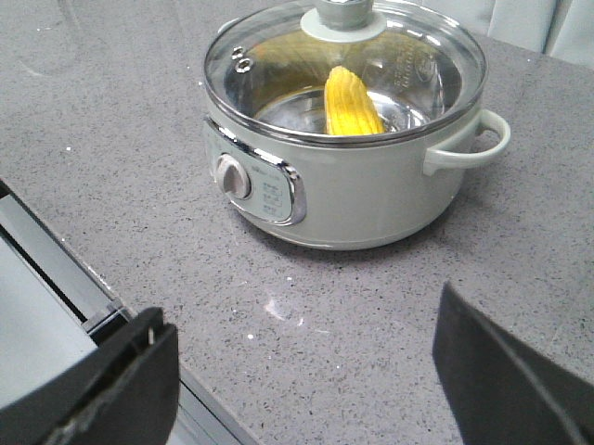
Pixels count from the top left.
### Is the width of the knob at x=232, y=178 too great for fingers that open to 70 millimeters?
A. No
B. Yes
A

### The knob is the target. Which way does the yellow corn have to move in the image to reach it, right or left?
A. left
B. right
A

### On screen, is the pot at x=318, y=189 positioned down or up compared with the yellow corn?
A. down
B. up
A

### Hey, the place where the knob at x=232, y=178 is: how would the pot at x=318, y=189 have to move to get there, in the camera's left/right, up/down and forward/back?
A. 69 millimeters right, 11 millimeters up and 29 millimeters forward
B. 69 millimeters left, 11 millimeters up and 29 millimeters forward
B

